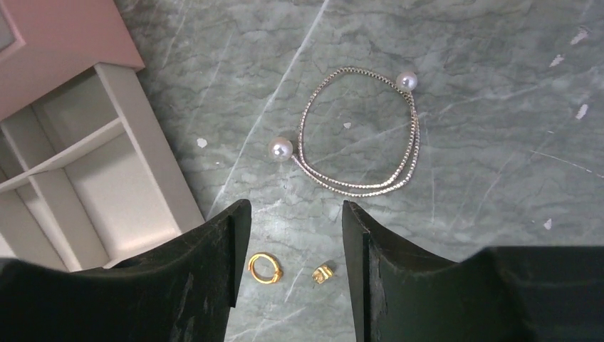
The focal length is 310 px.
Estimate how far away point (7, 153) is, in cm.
22.3
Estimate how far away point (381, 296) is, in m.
0.068
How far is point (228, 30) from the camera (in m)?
0.191
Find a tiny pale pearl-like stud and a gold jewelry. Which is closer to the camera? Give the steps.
Tiny pale pearl-like stud: at (280, 146), depth ≈ 19.5 cm
Gold jewelry: at (263, 254), depth ≈ 21.5 cm
Comparison: 19.5 < 21.5
Answer: tiny pale pearl-like stud
